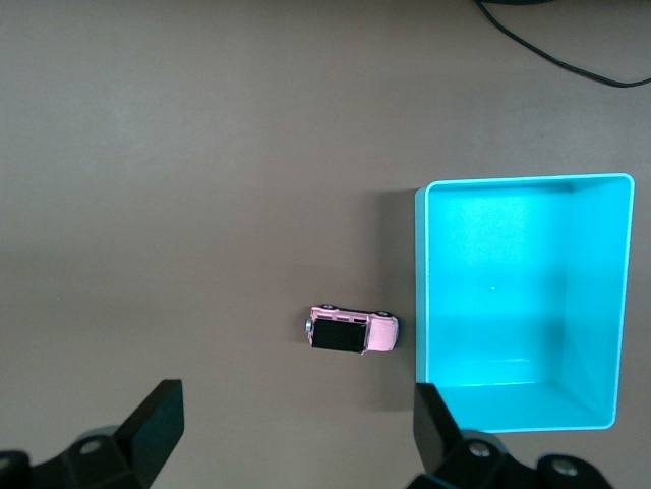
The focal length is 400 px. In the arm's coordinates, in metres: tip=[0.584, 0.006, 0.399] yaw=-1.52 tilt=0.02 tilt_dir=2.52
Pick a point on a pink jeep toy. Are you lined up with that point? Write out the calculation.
Pink jeep toy: at (333, 328)
Spot straight below the gripper: (321, 250)
Error right in the image: about 0.014 m
Error up in the image: about -0.099 m
Image right, in the arm's axes = (cos(yaw), sin(yaw)) = (cos(-1.52), sin(-1.52)) = (0.051, -0.999)
Image up, in the arm's axes = (-sin(yaw), cos(yaw)) = (0.999, 0.051)
Move = error right * image right + error up * image up = 0.014 * (0.051, -0.999) + (-0.099) * (0.999, 0.051) = (-0.098, -0.019) m
Target = tip + move = (0.584, 0.006) + (-0.098, -0.019) = (0.486, -0.013) m
Distance to move = sqrt((-0.098)^2 + (-0.019)^2) = 0.100 m
Lined up (within 0.02 m)? 0.100 >= 0.02, so no
